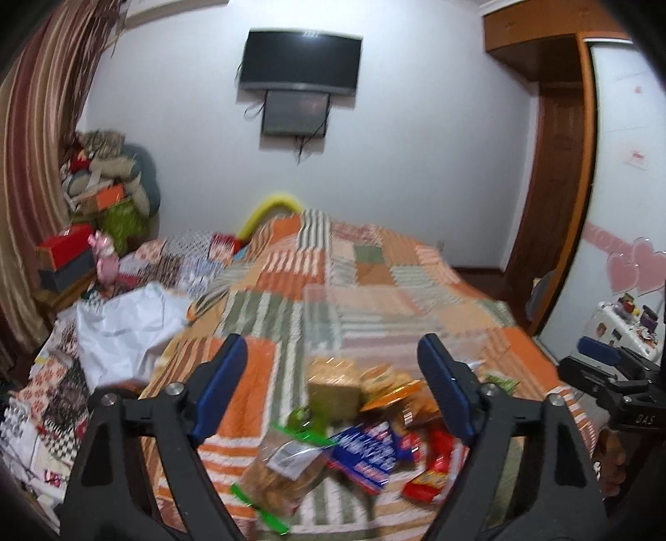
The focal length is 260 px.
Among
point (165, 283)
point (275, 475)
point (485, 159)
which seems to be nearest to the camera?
point (275, 475)

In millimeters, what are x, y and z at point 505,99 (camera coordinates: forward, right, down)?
(1457, 1469, -1456)

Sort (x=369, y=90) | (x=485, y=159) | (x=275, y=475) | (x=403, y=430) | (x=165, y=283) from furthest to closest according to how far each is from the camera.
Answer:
(x=485, y=159), (x=369, y=90), (x=165, y=283), (x=403, y=430), (x=275, y=475)

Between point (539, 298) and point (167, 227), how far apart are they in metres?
2.752

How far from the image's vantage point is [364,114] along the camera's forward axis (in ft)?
4.747

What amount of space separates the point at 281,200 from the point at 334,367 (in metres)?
1.501

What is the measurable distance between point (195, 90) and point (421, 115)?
1541 mm

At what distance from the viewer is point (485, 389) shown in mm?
70

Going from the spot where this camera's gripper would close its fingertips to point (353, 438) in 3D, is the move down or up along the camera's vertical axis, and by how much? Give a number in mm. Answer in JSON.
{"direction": "down", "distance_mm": 124}

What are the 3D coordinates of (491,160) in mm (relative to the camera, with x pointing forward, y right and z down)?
(1707, 1318, -911)

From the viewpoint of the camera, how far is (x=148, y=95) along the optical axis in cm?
108.6

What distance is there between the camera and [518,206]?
193.1 cm

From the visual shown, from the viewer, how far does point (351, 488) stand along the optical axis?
17.5 cm

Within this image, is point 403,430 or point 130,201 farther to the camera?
point 130,201

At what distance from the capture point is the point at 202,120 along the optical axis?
50.57 inches

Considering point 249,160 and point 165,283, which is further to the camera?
point 249,160

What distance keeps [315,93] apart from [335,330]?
1445 millimetres

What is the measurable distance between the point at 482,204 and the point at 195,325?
222.0 centimetres

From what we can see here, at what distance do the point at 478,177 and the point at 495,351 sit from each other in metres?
1.884

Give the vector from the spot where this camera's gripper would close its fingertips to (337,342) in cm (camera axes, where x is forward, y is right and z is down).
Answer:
(27.0, 0.6, 8.3)

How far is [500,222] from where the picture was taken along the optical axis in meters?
2.007

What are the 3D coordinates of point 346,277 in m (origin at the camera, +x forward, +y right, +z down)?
(0.715, 0.035, 0.023)

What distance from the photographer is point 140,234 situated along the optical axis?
4.299ft

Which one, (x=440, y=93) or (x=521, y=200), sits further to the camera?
(x=521, y=200)

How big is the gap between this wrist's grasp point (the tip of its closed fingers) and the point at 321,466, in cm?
14.5

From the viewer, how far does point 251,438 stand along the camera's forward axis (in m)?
0.224

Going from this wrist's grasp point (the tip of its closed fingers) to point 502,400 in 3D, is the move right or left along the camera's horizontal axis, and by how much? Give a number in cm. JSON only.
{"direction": "right", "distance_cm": 5.6}
